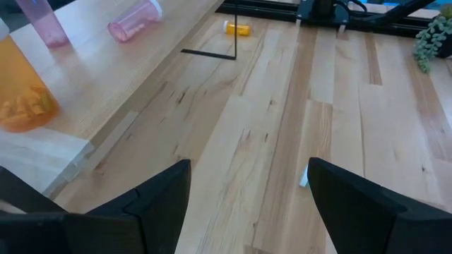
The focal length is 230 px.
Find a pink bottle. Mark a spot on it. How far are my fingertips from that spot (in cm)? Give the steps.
Where the fingertips would meet: pixel (249, 169), depth ≈ 11.0 cm
Pink bottle: pixel (43, 17), depth ≈ 22.0 cm
Ahead = object depth - fingertip depth = 22.0 - 11.0 = 11.0 cm
Right of the fingertips ≈ -19.0 cm
Down from the fingertips ≈ -12.7 cm
Total distance = sqrt(ahead^2 + right^2 + down^2) = sqrt(11.0^2 + (-19.0)^2 + (-12.7)^2) = 25.4 cm
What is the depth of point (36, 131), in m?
0.163
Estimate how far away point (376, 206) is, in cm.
6.3
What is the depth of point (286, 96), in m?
0.409
